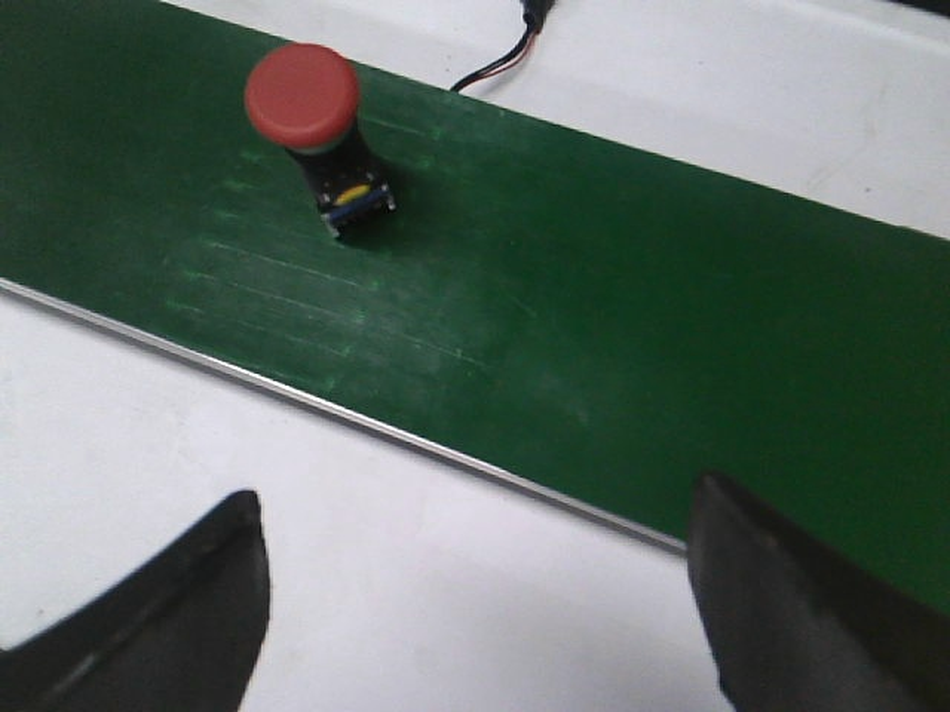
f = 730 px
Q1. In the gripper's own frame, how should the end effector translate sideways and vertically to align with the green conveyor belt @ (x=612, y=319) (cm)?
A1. right by 5.2 / down by 2.4

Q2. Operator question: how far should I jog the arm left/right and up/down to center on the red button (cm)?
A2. left by 5.6 / up by 6.2

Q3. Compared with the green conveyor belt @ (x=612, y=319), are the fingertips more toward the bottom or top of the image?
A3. bottom

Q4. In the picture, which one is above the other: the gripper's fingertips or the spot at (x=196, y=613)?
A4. the gripper's fingertips

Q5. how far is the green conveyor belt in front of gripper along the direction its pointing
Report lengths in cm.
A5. 17.8

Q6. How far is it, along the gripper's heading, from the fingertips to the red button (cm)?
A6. 14.2

